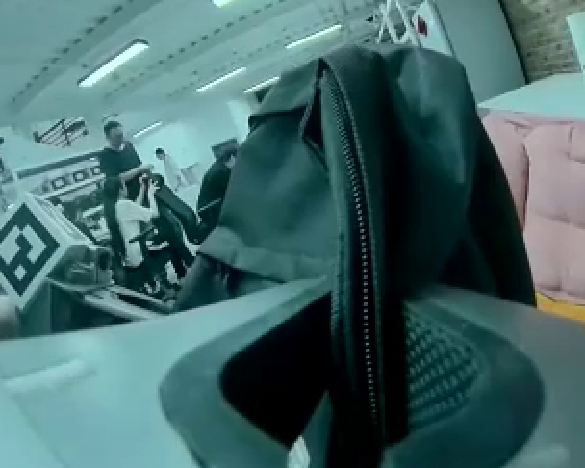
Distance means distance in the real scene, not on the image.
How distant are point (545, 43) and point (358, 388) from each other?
2.145 m

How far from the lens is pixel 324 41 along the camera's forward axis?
342.3cm

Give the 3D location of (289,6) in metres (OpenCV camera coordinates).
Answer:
(-0.165, -3.008, 3.161)

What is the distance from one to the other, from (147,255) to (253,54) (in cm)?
297.4

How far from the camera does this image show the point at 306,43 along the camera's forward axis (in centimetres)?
347.1

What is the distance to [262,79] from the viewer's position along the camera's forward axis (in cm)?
374.8

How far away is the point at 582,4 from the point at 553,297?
1.489 metres

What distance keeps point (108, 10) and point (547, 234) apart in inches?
146.31

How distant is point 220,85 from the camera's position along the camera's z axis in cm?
387.5

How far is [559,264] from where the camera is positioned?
1.496 ft

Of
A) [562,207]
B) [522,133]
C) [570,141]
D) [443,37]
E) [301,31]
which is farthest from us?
[301,31]

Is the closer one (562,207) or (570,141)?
(570,141)

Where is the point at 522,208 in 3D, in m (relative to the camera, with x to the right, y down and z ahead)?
(0.505, -0.024, 0.533)

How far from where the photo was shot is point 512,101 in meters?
1.094

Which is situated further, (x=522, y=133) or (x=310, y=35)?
(x=310, y=35)

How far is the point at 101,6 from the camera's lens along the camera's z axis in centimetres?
211.1

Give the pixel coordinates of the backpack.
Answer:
[374, 162]

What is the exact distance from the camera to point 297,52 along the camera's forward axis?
3.543 m
